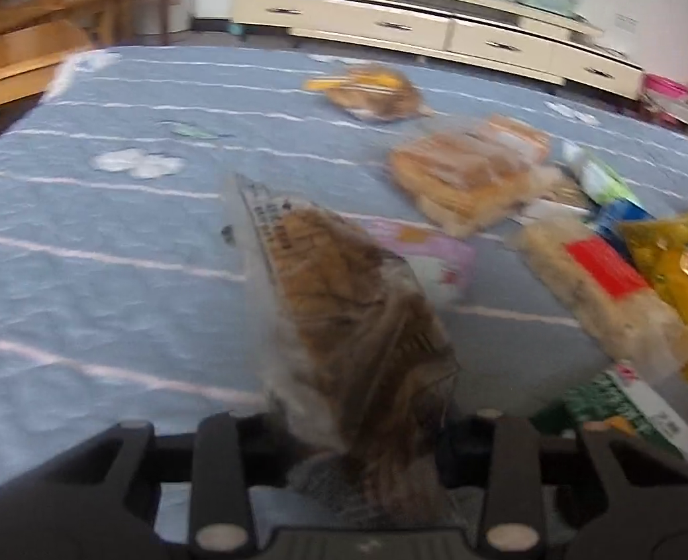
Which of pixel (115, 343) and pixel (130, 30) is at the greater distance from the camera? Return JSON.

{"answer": "pixel (130, 30)"}

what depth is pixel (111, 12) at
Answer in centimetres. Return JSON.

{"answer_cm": 150.1}

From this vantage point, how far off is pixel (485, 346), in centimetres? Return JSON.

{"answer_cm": 19.3}

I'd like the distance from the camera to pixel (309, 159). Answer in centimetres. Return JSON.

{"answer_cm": 30.1}

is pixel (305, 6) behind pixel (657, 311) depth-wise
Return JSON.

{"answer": true}

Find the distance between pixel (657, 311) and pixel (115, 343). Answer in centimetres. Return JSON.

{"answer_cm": 22.3}

